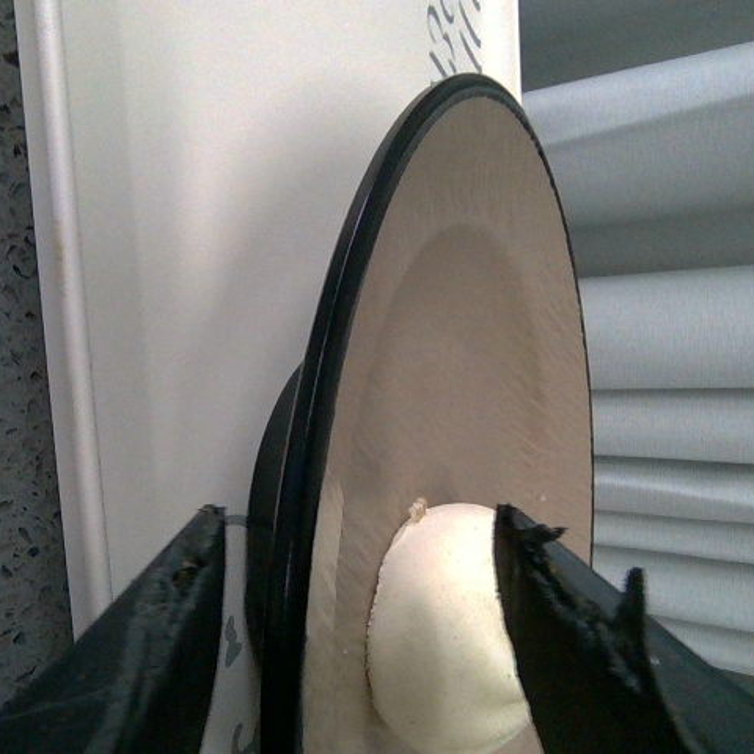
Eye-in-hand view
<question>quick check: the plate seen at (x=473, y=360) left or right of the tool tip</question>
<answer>right</answer>
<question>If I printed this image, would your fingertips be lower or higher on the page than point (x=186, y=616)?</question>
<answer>higher</answer>
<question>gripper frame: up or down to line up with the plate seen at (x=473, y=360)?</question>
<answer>down</answer>
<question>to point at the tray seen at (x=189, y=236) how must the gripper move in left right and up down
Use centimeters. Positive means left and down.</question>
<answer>(+3.1, -3.1)</answer>
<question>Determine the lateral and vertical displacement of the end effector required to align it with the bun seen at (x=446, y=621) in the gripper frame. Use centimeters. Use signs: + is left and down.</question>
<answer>(-2.4, +4.2)</answer>
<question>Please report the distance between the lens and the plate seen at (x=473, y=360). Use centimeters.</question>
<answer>20.0</answer>
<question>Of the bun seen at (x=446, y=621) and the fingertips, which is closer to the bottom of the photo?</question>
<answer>the bun seen at (x=446, y=621)</answer>
